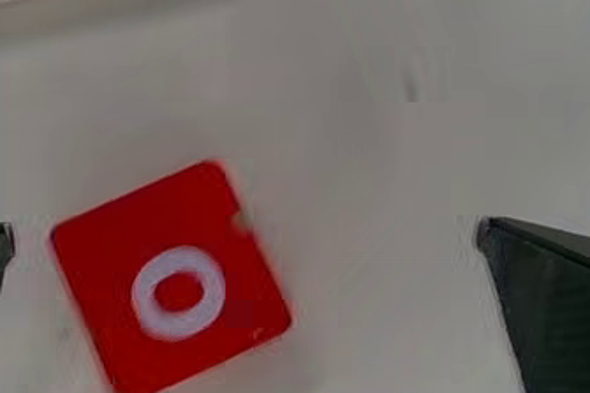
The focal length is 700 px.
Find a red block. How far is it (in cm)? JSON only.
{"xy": [168, 275], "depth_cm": 12.1}
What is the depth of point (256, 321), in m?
0.120
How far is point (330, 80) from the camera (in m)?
0.139
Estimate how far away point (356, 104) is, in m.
0.138
